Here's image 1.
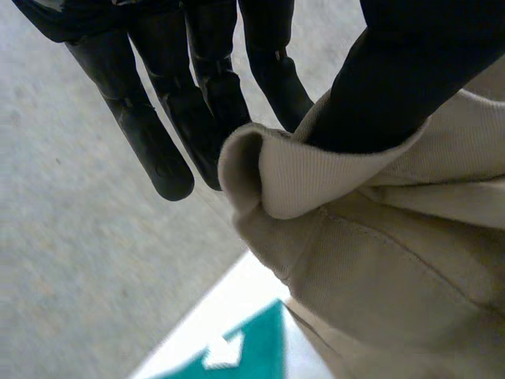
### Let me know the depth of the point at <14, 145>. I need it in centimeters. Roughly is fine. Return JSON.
{"value_cm": 45}

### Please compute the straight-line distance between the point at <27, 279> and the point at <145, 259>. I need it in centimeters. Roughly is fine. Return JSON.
{"value_cm": 16}

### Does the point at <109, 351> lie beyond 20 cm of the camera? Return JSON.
{"value": true}

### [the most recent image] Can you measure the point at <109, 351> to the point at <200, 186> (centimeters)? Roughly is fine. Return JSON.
{"value_cm": 30}

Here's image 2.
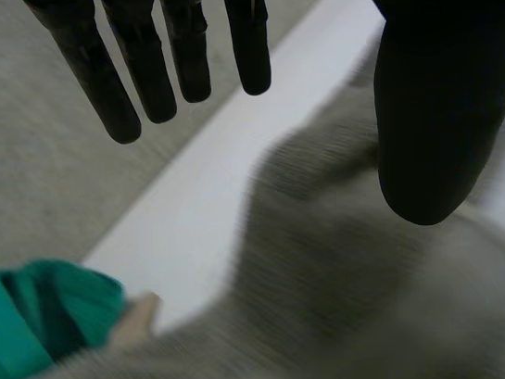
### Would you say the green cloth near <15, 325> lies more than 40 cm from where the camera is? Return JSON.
{"value": false}

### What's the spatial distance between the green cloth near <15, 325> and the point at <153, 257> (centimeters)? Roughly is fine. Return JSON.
{"value_cm": 22}

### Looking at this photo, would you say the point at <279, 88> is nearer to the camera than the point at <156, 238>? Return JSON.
{"value": false}

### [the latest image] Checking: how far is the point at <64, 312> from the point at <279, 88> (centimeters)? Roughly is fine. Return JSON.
{"value_cm": 43}

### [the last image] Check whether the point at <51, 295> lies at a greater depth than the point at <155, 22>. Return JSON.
{"value": false}

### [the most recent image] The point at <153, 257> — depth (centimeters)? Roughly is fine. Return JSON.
{"value_cm": 44}

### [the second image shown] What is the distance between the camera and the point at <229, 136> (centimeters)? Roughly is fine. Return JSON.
{"value_cm": 57}

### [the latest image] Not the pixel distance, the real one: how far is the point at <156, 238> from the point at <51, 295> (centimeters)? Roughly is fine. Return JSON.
{"value_cm": 18}

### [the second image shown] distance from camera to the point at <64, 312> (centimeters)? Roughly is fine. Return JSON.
{"value_cm": 31}

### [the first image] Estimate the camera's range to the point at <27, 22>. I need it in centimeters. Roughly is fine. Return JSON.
{"value_cm": 47}

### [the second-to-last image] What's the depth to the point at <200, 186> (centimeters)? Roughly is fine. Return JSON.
{"value_cm": 54}

